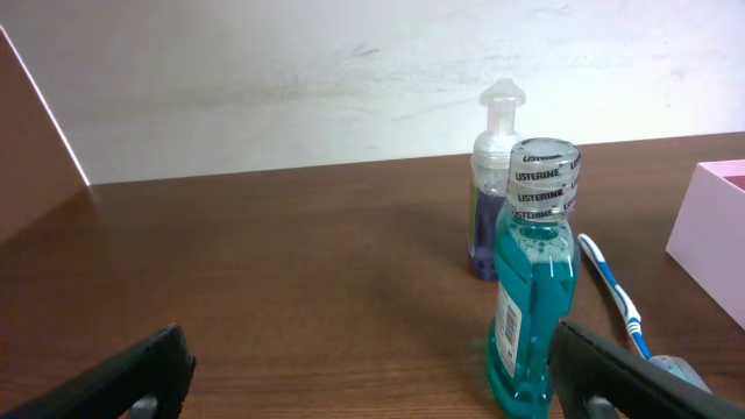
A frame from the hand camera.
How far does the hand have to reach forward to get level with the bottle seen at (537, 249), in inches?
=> about 3.4 in
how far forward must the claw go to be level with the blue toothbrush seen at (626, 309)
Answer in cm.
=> about 16.1 cm
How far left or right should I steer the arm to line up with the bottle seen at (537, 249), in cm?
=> right: 8.1 cm
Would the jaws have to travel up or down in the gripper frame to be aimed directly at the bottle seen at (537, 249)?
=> down
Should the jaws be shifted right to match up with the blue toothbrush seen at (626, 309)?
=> yes
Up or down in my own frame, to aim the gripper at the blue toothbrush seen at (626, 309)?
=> down
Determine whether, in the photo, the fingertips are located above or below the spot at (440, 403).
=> above
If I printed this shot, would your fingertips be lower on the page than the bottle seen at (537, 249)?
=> yes
